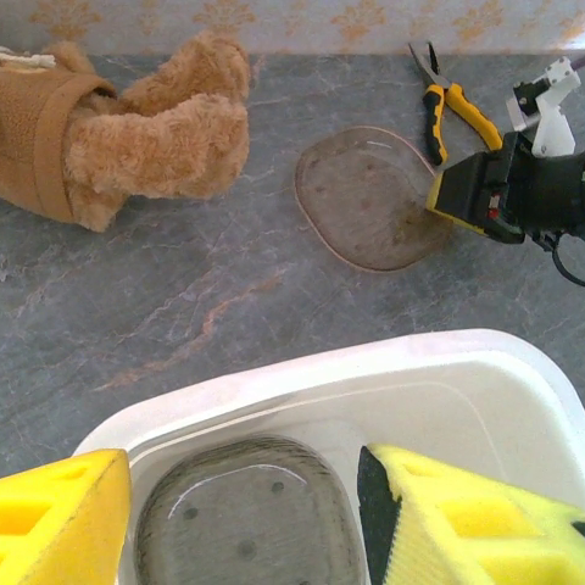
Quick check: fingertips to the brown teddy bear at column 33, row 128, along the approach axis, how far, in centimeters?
Approximately 25.0 centimeters.
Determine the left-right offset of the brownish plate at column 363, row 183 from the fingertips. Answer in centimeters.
Something like 11.7 centimeters to the right.
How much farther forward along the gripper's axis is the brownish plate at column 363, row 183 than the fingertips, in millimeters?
391 millimeters ahead.
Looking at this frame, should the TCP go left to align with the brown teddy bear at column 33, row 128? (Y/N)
Y
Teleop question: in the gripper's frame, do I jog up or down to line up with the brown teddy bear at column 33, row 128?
It's up in the gripper's frame.
